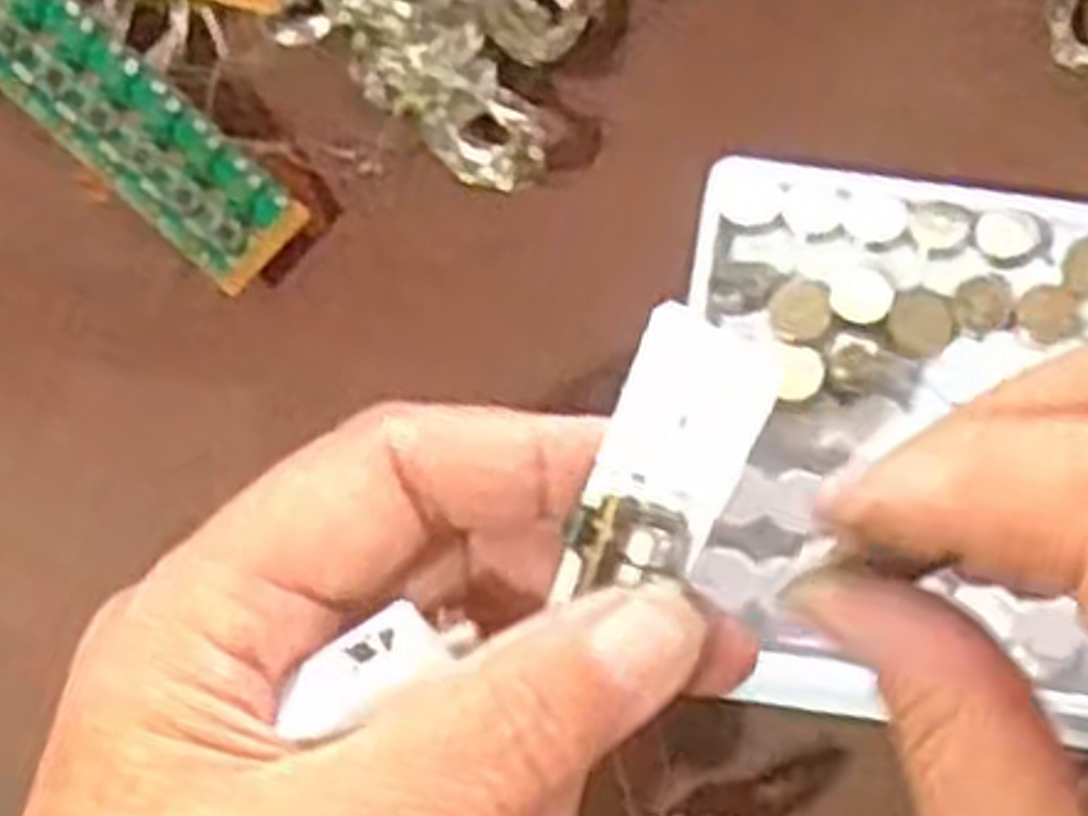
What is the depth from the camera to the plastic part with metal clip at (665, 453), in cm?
24.0
